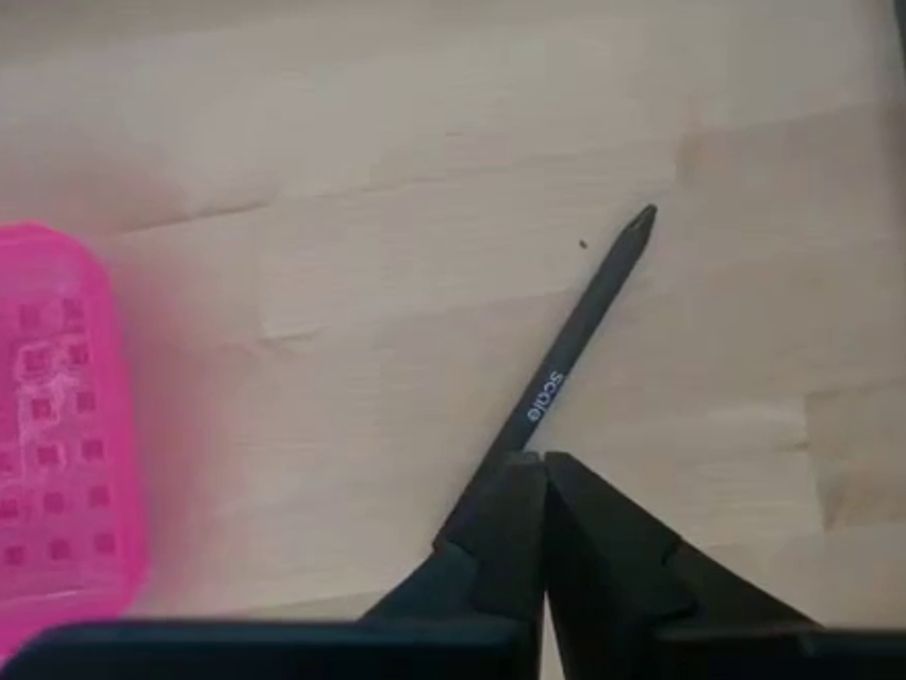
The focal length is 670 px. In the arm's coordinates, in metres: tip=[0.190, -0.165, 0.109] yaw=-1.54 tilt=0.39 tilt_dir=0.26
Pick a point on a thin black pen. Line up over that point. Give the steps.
Thin black pen: at (582, 327)
Going straight down, the gripper lands at: (542, 429)
Error right in the picture ≈ 0.014 m
Error up in the picture ≈ 0.036 m
Picture right, in the arm's axes = (cos(yaw), sin(yaw)) = (cos(-1.54), sin(-1.54)) = (0.031, -1.000)
Picture up, in the arm's axes = (-sin(yaw), cos(yaw)) = (1.000, 0.031)
Move = error right × picture right + error up × picture up = 0.014 × (0.031, -1.000) + 0.036 × (1.000, 0.031) = (0.036, -0.013) m
Target = tip + move = (0.190, -0.165) + (0.036, -0.013) = (0.226, -0.178) m
Length of the move = √(0.036² + (-0.013)²) = 0.038 m
Lined up to begin with (within 0.02 m)? 0.038 ≥ 0.02, so no
